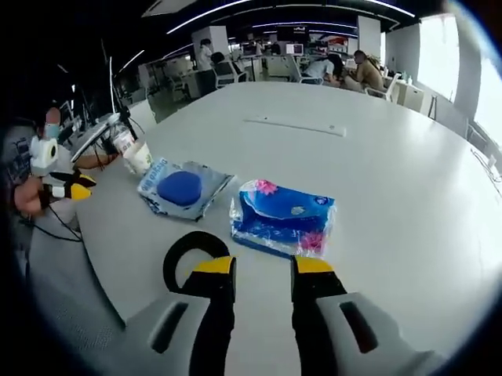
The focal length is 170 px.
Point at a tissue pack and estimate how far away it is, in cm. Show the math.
Location: (284, 219)
Endpoints: (230, 206), (330, 233)
Span in pixels = √((330 − 230)² + (233 − 206)²) = 104 px
Actual span ≈ 14.0 cm
Depth = focal length × actual span / span in pixels = 170 × 14.0 / 104 = 22.9 cm
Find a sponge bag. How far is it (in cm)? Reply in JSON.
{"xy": [182, 188], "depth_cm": 28.4}
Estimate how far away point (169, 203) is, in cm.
27.2
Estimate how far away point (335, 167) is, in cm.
29.6
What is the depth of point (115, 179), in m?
0.361
